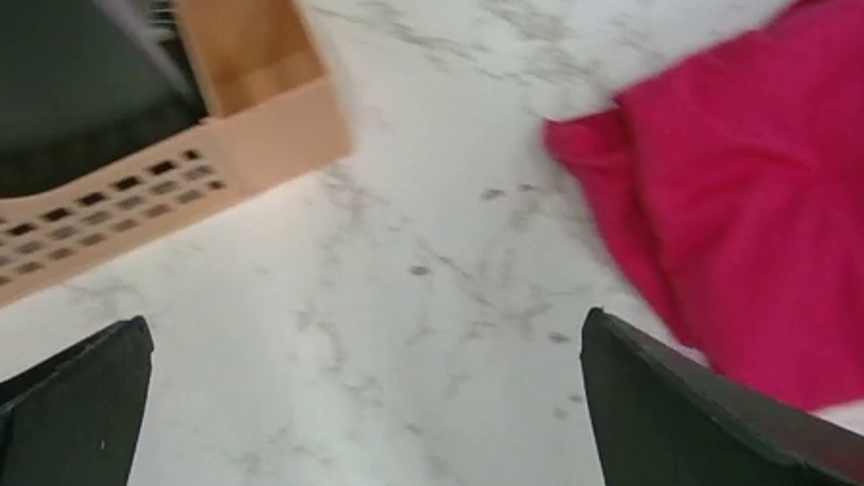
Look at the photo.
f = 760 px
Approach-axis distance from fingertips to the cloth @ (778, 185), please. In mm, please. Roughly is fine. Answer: 193
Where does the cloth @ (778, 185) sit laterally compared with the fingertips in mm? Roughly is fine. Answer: 217 right
